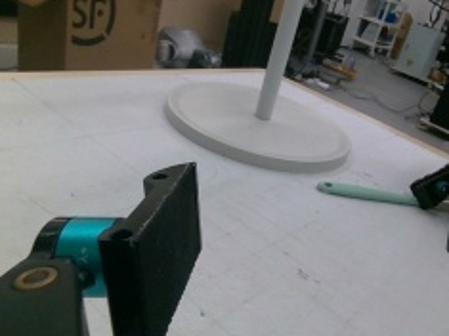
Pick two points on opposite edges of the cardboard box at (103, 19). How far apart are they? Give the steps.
Real span ≈ 55.8 cm
Edge pixels: (18, 19), (157, 19)
Span in the image = 157 - 18 = 139 px
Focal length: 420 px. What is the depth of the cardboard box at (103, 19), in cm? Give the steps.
Distance from the camera = focal length × real span / span in the image = 420 × 55.8 / 139 = 168.6 cm
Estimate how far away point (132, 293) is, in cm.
7.0
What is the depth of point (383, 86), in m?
3.972
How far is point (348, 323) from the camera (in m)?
0.235
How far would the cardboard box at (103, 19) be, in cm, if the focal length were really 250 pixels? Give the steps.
Distance from the camera = focal length × real span / span in the image = 250 × 55.8 / 139 = 100.4 cm
